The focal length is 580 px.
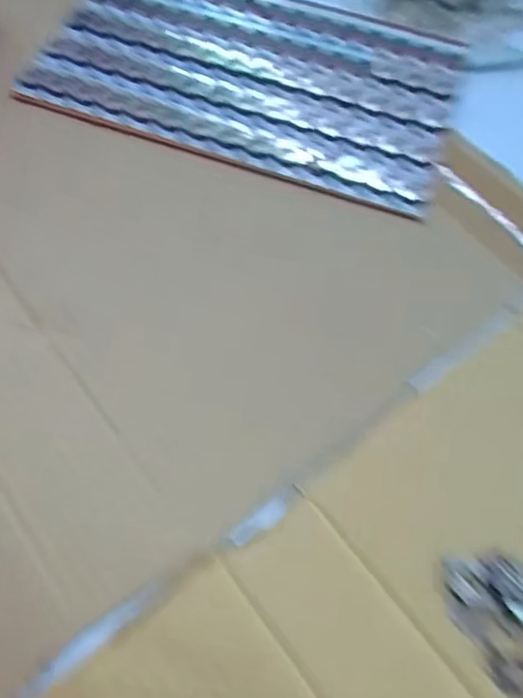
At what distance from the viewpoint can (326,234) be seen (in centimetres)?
33.7

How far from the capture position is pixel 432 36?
1.316 feet

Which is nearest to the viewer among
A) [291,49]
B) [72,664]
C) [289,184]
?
[72,664]

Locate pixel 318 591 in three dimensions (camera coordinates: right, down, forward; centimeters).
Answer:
(2.3, 9.5, 22.8)

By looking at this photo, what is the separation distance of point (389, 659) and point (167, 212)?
259 mm

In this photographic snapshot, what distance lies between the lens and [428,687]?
0.22m

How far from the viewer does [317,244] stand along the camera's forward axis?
13.46 inches

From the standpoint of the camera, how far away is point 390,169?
33.3cm

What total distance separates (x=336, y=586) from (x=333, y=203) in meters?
0.20

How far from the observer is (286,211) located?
33.3cm

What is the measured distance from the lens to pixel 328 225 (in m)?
0.33

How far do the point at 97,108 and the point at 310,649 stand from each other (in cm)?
30.5

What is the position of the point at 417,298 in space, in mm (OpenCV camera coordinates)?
(94, -30, 351)

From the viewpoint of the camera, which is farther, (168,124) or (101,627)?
(168,124)

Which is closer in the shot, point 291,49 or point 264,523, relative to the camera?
point 264,523

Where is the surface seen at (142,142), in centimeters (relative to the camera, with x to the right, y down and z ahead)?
(-6.9, -11.9, 33.3)

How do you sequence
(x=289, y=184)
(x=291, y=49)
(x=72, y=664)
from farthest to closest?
(x=291, y=49) > (x=289, y=184) > (x=72, y=664)

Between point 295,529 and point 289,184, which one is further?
point 289,184

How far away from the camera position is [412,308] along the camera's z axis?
14.01 inches

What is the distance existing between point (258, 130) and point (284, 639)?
271 mm

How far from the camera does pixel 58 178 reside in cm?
35.2

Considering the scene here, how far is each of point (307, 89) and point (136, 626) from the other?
0.31 m

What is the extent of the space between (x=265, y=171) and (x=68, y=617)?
0.24 meters
